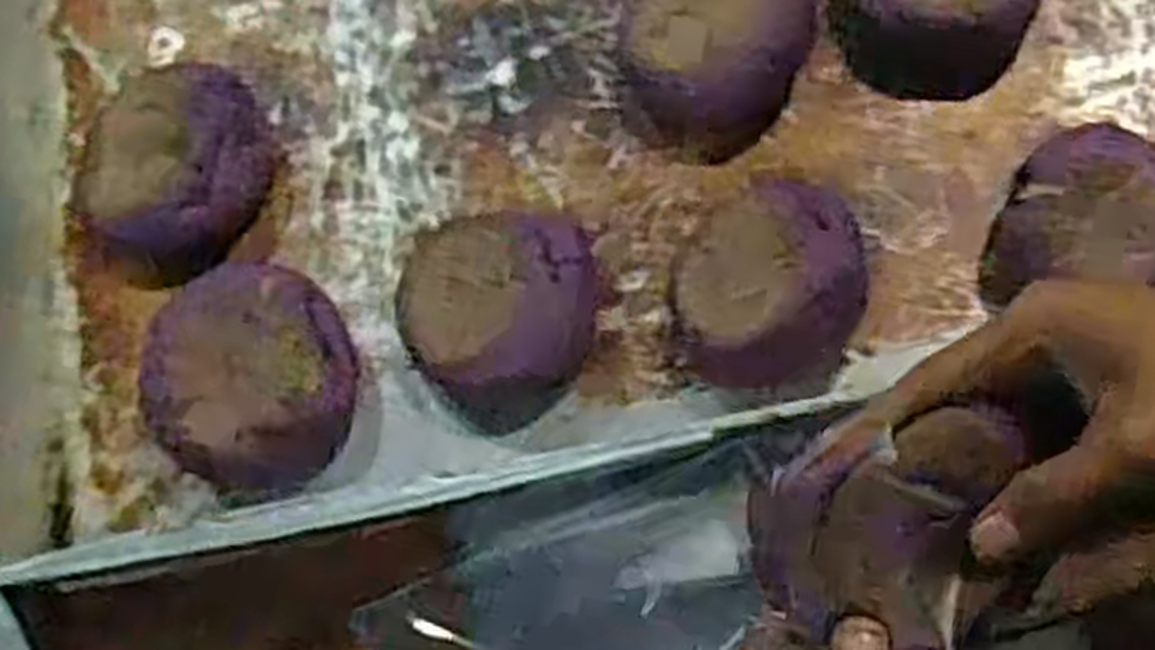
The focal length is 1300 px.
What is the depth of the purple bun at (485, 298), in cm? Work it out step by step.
Edges: (395, 298), (602, 298)
Real size ≈ 8.2 cm
Size in the image = 602 - 395 = 207 px
Distance = focal length · real size / size in the image = 1300 · 8.2 / 207 = 51.5 cm
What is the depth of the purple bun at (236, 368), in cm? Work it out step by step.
Edges: (241, 260), (241, 504)
Real size ≈ 9.4 cm
Size in the image = 504 - 260 = 244 px
Distance = focal length · real size / size in the image = 1300 · 9.4 / 244 = 50.1 cm
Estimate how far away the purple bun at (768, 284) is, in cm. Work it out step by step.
Edges: (768, 173), (768, 395)
Real size ≈ 8.7 cm
Size in the image = 395 - 173 = 222 px
Distance = focal length · real size / size in the image = 1300 · 8.7 / 222 = 50.9 cm
